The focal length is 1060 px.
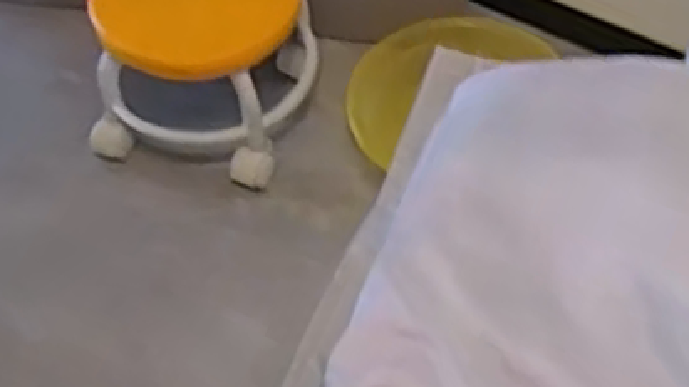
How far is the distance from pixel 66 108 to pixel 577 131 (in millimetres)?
961

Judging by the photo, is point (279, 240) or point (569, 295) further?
point (279, 240)

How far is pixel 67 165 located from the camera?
4.750 feet

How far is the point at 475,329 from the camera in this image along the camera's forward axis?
64.8 cm

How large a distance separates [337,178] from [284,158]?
92mm

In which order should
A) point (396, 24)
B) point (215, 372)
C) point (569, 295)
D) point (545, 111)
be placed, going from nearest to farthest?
point (569, 295), point (545, 111), point (215, 372), point (396, 24)

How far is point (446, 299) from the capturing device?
66.1cm

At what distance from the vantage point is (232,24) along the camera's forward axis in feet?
4.228

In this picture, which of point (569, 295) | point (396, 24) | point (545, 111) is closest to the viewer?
point (569, 295)

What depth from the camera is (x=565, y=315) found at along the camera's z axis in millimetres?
640

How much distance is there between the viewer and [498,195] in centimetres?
68.7

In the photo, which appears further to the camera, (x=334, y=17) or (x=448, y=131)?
(x=334, y=17)

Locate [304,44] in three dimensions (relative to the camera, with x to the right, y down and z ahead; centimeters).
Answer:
(-5.5, -20.5, 144.6)

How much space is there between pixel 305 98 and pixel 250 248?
9.41 inches

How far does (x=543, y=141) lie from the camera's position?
69.5 cm

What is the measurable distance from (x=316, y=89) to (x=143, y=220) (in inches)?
11.43

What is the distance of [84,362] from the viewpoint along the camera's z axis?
1.292 m

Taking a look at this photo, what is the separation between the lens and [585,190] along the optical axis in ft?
2.184

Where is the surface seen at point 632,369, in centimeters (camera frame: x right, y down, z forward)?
(16.9, 10.3, 61.7)

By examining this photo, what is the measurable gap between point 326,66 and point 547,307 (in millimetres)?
879

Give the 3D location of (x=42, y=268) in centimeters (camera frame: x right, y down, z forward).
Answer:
(-38.4, 9.5, 138.9)

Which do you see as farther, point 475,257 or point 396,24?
point 396,24

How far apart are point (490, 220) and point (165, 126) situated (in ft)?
2.490
